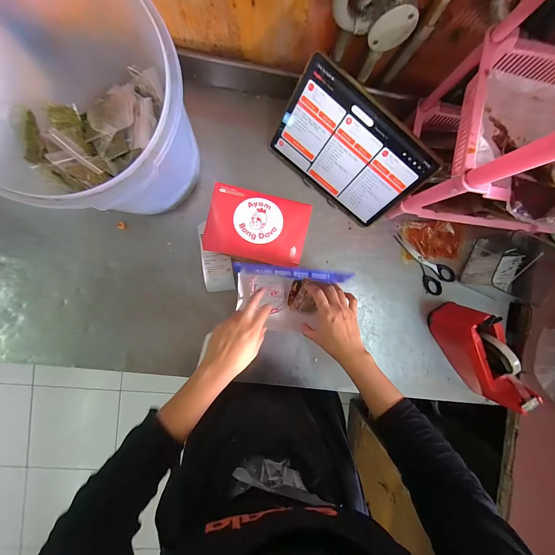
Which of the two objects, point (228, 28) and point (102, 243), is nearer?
point (228, 28)

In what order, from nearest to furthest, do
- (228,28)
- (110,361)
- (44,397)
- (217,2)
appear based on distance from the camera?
(217,2)
(228,28)
(110,361)
(44,397)

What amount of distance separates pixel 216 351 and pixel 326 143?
15.21 inches

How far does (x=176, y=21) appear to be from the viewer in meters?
0.401

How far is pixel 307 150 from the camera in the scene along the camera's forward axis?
1.498ft

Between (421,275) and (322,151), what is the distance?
32.3 cm

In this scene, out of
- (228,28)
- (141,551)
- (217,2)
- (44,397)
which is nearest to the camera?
(141,551)

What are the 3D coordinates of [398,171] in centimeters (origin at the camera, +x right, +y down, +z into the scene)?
(19.9, -17.4, 41.1)

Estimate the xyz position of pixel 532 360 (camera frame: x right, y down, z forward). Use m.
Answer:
(0.507, 0.165, 0.496)

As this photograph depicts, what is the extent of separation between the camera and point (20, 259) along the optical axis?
1.584 ft

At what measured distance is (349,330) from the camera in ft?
1.294

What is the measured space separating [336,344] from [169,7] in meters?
0.573

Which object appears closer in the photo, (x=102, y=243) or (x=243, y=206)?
(x=243, y=206)

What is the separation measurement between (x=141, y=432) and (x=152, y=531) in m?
0.104

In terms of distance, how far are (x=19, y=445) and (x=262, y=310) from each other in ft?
6.474

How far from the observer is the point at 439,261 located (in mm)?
517

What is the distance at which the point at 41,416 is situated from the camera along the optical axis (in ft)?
5.166

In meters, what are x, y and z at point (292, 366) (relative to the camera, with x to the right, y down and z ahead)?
(0.030, 0.183, 0.510)

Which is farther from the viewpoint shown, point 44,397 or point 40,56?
point 44,397

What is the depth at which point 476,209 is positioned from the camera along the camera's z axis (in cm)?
46.9

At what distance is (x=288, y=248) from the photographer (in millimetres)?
430

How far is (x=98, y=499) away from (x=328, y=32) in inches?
27.43

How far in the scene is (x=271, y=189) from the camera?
483mm
